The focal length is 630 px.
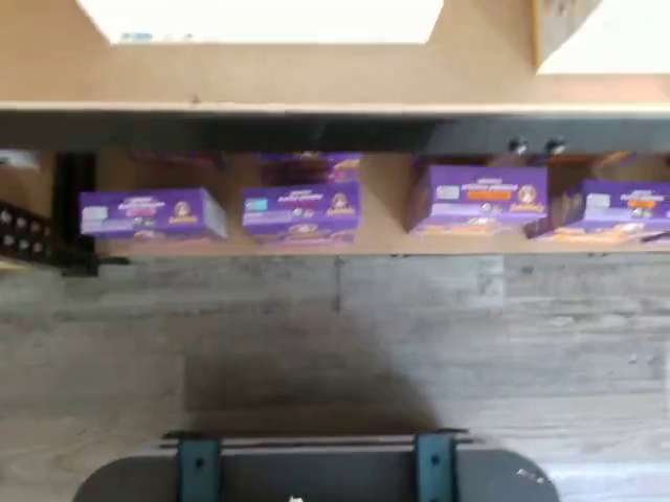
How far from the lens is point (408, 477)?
2.162ft

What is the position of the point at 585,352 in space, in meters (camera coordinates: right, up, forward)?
(0.381, -0.143, 1.001)

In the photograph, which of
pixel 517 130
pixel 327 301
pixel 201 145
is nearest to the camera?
pixel 517 130

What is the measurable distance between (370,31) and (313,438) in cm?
54.3

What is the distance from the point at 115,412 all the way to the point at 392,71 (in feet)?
2.792

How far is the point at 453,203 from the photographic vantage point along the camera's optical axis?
0.737m

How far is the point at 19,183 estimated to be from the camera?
91.2 cm

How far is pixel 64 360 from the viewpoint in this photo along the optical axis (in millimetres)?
987

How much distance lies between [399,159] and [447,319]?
264 millimetres

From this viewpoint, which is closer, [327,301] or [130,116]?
[130,116]

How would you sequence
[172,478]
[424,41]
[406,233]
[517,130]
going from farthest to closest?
[406,233], [172,478], [517,130], [424,41]

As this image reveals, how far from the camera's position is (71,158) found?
886 millimetres

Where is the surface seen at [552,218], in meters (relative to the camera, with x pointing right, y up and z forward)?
(0.280, 0.060, 0.853)

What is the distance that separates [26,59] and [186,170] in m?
0.667

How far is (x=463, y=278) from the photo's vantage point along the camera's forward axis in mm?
1007

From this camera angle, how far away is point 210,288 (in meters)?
1.001

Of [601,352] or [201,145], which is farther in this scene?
[601,352]

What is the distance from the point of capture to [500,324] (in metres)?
1.002

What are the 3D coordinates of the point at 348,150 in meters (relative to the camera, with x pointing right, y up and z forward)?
(0.002, 0.062, 0.345)

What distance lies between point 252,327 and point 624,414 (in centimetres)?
59.8

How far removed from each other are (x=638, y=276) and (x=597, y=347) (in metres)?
0.132

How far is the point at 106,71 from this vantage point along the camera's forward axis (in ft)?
0.930

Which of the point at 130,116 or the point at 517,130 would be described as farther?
the point at 517,130
